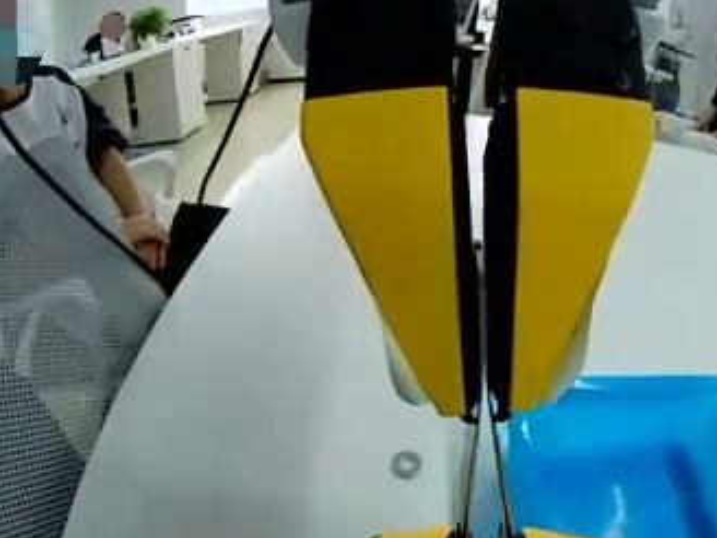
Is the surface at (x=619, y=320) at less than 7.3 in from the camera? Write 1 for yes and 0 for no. 0
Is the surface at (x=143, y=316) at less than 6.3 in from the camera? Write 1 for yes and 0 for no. 0
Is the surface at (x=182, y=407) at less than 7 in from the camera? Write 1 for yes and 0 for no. 0
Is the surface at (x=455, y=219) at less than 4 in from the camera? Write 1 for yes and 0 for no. 1
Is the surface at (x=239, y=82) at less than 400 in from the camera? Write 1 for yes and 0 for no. 1
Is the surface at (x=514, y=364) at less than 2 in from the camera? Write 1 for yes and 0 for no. 0
